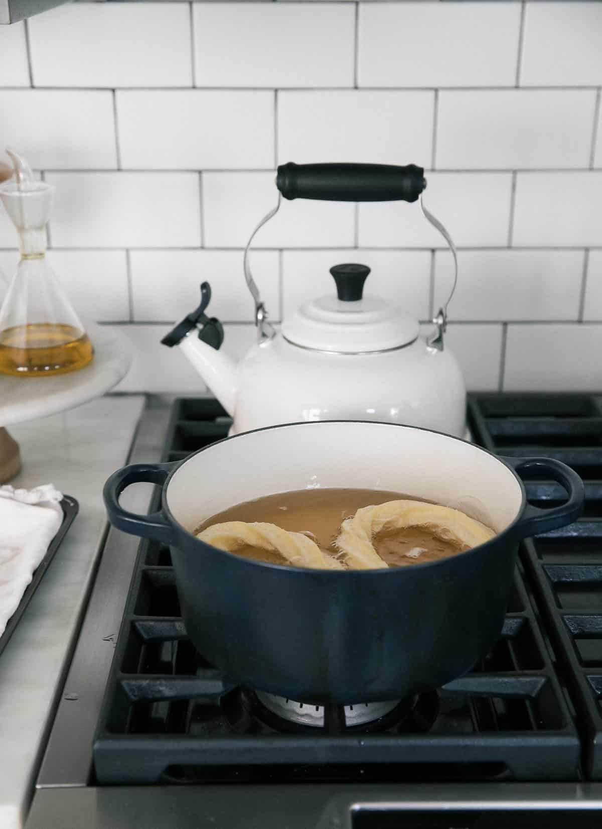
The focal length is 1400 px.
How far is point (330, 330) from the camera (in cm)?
118.8
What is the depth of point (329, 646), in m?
0.911
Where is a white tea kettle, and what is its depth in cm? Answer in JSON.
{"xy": [333, 334], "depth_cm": 118.6}
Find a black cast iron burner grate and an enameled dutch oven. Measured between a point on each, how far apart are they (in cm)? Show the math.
Black cast iron burner grate: at (263, 748), depth ~ 92.1 cm
Enameled dutch oven: at (349, 603), depth ~ 89.8 cm
Difference in the image plane ~ 11.3 cm
Depth difference = 92.1 - 89.8 = 2.3 cm
Total distance = sqrt(difference in the image plane**2 + depth difference**2) = sqrt(11.3**2 + 2.3**2) = 11.5 cm
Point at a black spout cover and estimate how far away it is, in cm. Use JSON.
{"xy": [196, 320], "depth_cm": 128.7}
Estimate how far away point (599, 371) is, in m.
1.505
